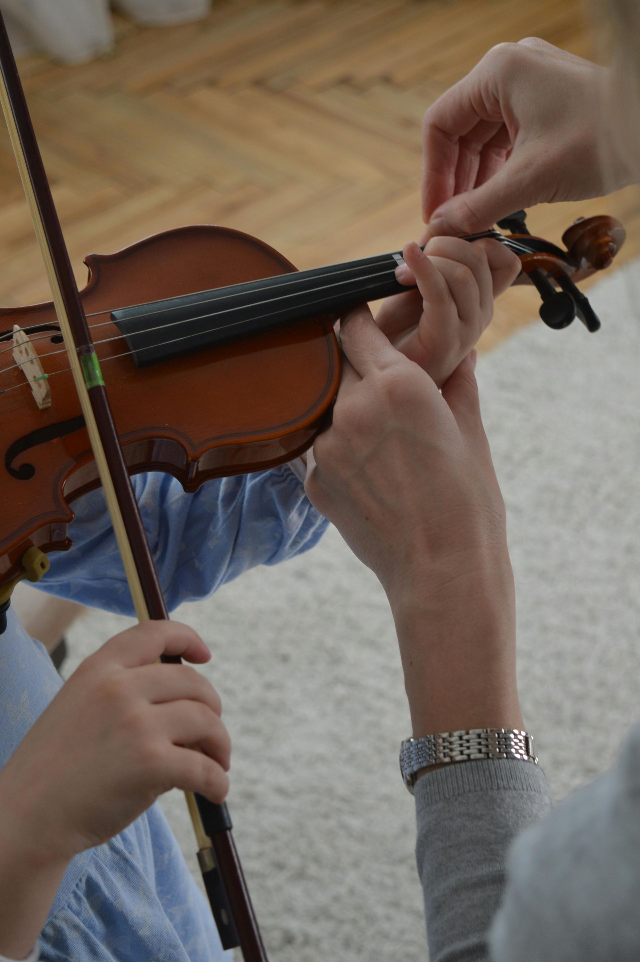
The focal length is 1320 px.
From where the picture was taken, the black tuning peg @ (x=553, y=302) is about 64.6 cm away.
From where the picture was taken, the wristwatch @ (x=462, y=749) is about 48.5 cm away.
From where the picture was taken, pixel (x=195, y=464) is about 58.1 cm away.
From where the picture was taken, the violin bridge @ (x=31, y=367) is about 58.2 cm away.
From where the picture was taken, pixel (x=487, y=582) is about 51.7 cm away.
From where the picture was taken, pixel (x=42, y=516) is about 55.2 cm away.
